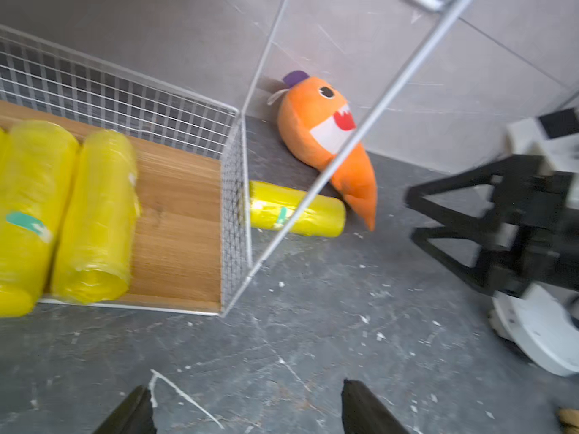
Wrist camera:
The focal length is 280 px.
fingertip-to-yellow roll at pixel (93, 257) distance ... 14 centimeters
